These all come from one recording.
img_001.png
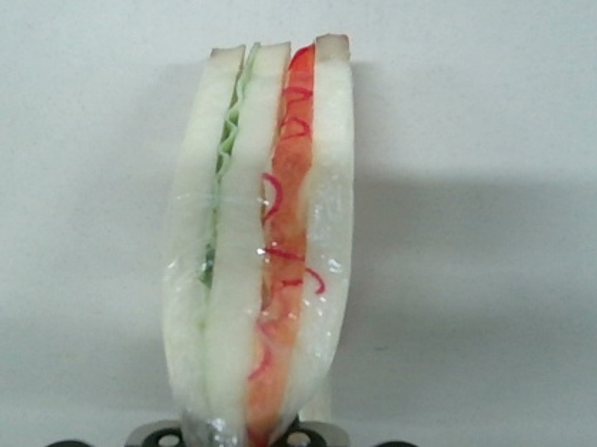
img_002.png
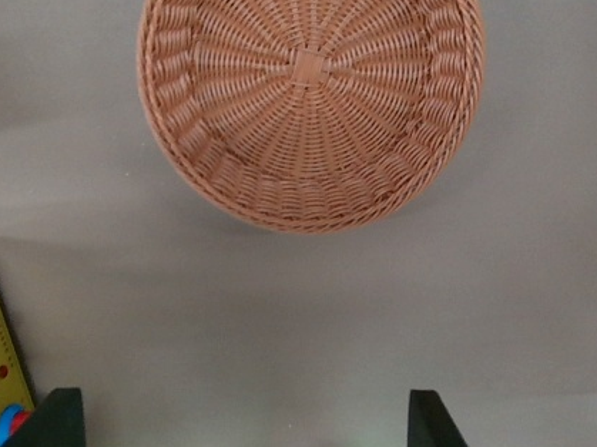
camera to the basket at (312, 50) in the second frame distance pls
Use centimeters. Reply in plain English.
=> The basket at (312, 50) in the second frame has a depth from the camera of 49.8cm.
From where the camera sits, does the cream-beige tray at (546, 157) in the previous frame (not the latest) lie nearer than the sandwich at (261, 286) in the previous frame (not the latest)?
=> No
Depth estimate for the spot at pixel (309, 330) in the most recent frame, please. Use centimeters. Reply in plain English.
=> From the lens, the spot at pixel (309, 330) in the most recent frame is about 62.5cm away.
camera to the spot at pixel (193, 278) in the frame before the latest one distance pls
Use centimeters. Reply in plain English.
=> The distance between the lens and the spot at pixel (193, 278) in the frame before the latest one is 14.1cm.
